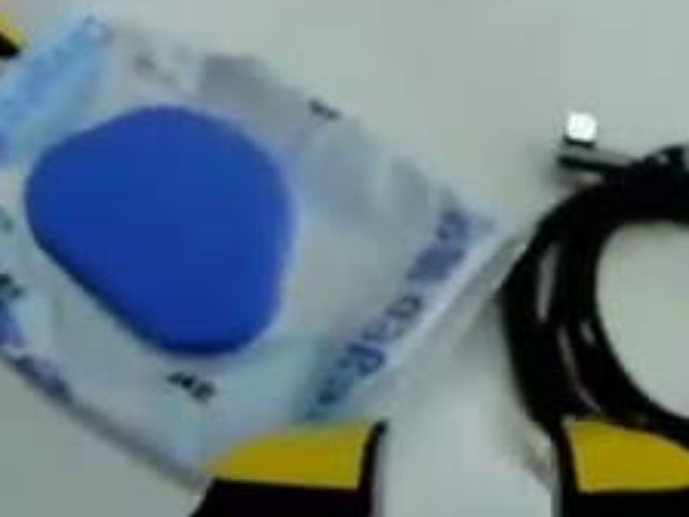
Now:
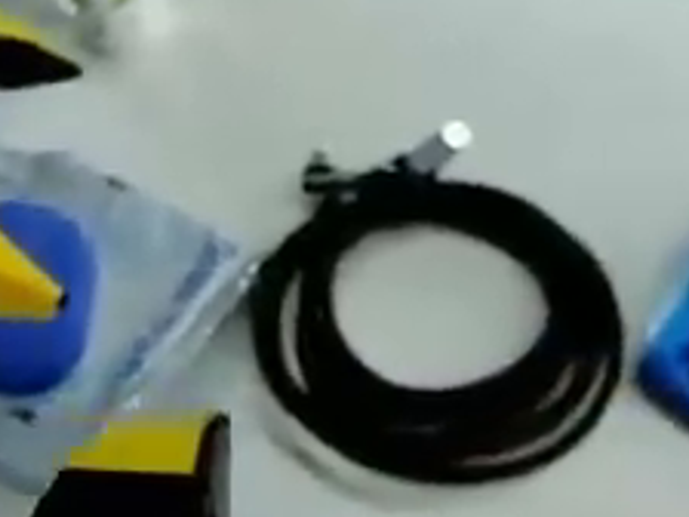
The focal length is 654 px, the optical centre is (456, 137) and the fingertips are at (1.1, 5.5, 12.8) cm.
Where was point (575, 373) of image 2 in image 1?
out of view
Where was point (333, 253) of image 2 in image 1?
[594, 246]
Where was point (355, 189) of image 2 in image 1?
[615, 173]
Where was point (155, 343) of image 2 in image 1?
[395, 328]
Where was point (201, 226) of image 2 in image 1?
[438, 185]
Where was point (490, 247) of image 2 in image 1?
out of view
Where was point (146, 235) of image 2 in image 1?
[363, 182]
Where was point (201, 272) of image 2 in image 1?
[446, 245]
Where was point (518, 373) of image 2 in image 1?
out of view
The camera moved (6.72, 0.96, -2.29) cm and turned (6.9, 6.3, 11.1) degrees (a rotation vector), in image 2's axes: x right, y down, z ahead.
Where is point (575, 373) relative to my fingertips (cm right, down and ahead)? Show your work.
Same point in image 1: out of view, so can't triangulate
Estimated depth ≈ 17.1 cm
Right of the camera ≈ 3.3 cm
Down from the camera ≈ 6.5 cm
From the fingertips = (right, down, depth) − fingertips = (3.3, 6.5, 17.1) − (1.1, 5.5, 12.8) = (2.2, 1.0, 4.3) cm
Between the fingers? no
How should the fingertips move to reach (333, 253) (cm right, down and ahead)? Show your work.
Same point in image 1: (594, 246)
Lens distortion: small
Without the rotation = (594, 246) rotated by (-6.9, -6.3, -11.1) degrees = (549, 303)
Shift in x = 549 − 333 = 216 px
Pixels from centre = 549 − 456 = 93 px
Depth = (focal length × move right − pixels from centre × move ahead) ÷ shift = (654 × 6.72 − 93 × (-2.29)) ÷ 216 = (4394.88 − (-212.97)) ÷ 216 = 4607.85 ÷ 216 = 21.3 cm
Right of the camera ≈ -4.1 cm
Down from the camera ≈ 3.9 cm
From the fingertips = (right, down, depth) − fingertips = (-4.1, 3.9, 21.3) − (1.1, 5.5, 12.8) = (-5.2, -1.6, 8.5) cm
Between the fingers? no
